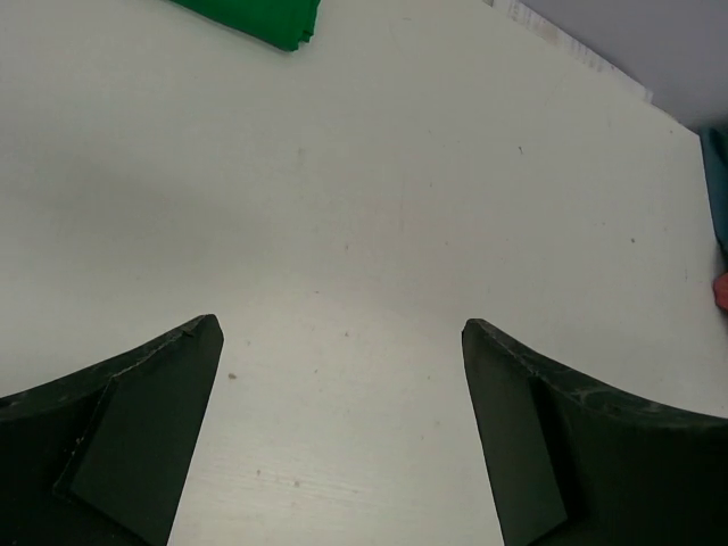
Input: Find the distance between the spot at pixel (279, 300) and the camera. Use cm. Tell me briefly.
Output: 38.6 cm, roughly.
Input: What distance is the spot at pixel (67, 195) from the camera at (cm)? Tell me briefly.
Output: Roughly 33.3 cm from the viewpoint.
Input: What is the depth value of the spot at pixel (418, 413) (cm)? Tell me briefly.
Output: It's roughly 42.4 cm from the lens.
